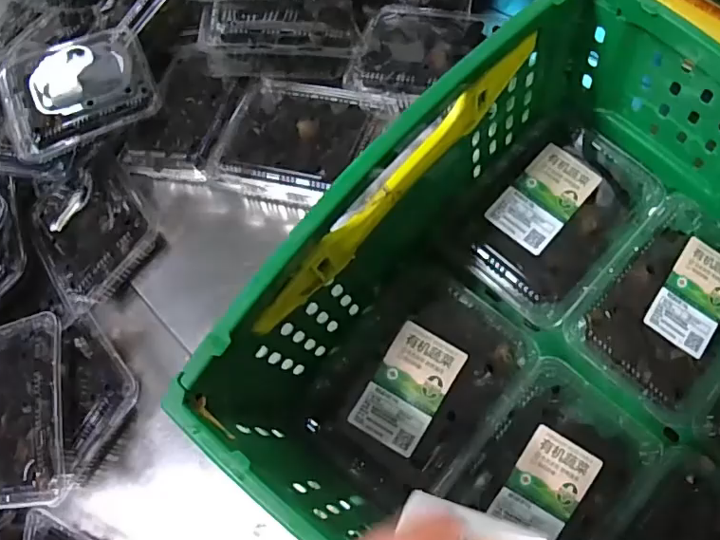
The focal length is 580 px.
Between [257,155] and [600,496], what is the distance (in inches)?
17.66

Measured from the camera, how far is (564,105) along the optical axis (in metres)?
0.506

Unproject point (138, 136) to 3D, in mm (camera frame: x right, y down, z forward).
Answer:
(-272, -163, 651)

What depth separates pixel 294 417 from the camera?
44.8cm

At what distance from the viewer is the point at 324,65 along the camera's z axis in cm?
60.4

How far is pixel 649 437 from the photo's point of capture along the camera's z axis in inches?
15.84

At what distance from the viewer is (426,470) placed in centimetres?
42.0

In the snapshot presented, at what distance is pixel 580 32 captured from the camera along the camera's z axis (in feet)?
1.342

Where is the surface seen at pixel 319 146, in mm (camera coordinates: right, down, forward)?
(-45, -123, 577)

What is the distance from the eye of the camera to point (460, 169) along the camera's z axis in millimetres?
499

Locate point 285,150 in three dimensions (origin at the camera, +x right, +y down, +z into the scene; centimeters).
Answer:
(-7.9, -11.9, 57.5)

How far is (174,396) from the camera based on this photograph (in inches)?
12.20

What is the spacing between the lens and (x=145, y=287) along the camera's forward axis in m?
0.621
